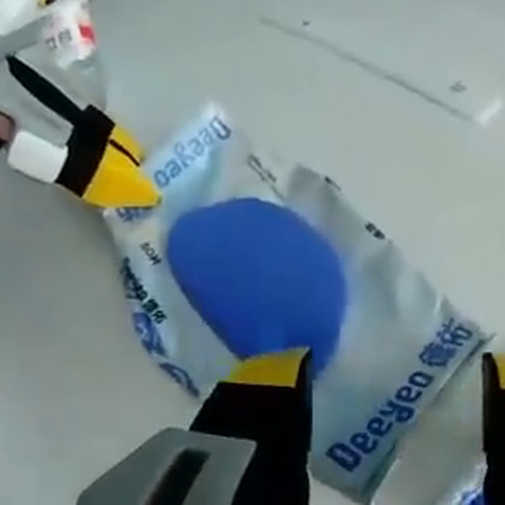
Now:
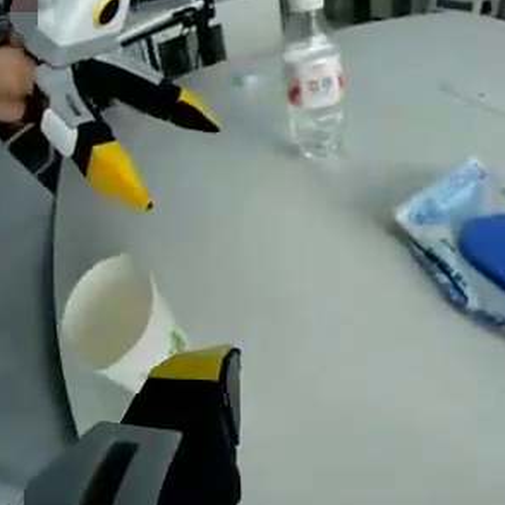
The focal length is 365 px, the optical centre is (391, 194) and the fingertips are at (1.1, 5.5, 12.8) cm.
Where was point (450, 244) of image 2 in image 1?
[154, 252]
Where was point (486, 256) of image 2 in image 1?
[195, 273]
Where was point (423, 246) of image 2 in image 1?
[121, 255]
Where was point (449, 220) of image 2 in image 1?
[164, 212]
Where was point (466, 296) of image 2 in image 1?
[159, 336]
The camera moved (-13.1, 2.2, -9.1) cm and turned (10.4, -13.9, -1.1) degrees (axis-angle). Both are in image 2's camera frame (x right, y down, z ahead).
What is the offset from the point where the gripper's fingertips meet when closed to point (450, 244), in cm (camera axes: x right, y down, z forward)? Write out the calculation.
Same point in image 1: (154, 252)
Lens distortion: too large to triangulate
Depth ≈ 27.3 cm
Right of the camera = (x - centre x) * depth / focal length = (450 - 391) * 27.3 / 365 = 4.4 cm
Down from the camera = (y - centre y) * depth / focal length = (244 - 194) * 27.3 / 365 = 3.7 cm
Offset = (right, down, depth) - fingertips = (4.4, 3.7, 27.3) - (1.1, 5.5, 12.8) = (3.3, -1.8, 14.5) cm
Would the fingertips close on that exact spot? no
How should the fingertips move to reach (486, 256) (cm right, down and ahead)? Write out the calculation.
Same point in image 1: (195, 273)
Lens distortion: too large to triangulate
Depth ≈ 25.9 cm
Right of the camera ≈ 7.0 cm
Down from the camera ≈ 4.6 cm
Offset = (right, down, depth) - fingertips = (7.0, 4.6, 25.9) - (1.1, 5.5, 12.8) = (5.9, -0.9, 13.1) cm
Would the fingertips close on that exact spot? no
